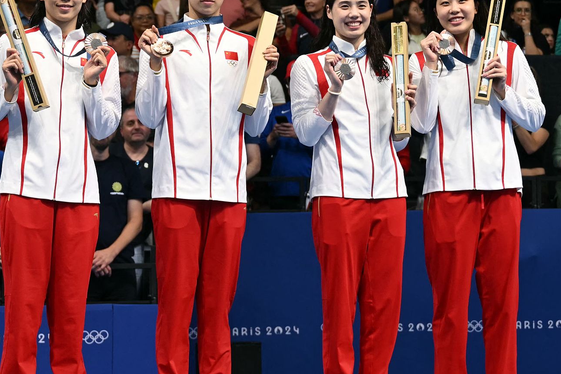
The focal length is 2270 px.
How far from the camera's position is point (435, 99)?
9.86 metres

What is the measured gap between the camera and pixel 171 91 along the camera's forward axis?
9363 millimetres

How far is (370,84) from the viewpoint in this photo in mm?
9861

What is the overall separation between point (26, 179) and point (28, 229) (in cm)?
20

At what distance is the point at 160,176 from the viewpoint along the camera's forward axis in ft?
30.5

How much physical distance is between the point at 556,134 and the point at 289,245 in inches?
81.0

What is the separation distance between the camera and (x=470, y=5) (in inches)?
398

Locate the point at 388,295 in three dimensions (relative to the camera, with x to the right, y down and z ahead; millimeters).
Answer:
(459, 464, 9663)

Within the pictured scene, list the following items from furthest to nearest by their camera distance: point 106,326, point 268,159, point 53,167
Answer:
point 268,159 > point 106,326 > point 53,167

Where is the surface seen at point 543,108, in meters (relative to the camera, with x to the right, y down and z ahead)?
(1.18, -0.35, 10.12)

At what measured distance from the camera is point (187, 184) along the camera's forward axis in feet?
30.2

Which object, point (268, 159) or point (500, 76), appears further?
point (268, 159)

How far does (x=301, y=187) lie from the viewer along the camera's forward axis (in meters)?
13.9

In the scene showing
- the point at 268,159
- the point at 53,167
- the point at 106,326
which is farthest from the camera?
the point at 268,159

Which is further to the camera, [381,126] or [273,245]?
[273,245]

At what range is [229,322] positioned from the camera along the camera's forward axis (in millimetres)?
13330

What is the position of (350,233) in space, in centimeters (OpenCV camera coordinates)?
(30, 20, 958)

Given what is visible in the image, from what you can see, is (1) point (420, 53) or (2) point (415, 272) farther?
(2) point (415, 272)

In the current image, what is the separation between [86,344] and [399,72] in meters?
3.49

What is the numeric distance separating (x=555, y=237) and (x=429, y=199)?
4428mm

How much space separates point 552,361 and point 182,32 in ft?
18.1

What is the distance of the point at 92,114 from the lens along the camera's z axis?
30.1 feet

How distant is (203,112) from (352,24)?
932mm
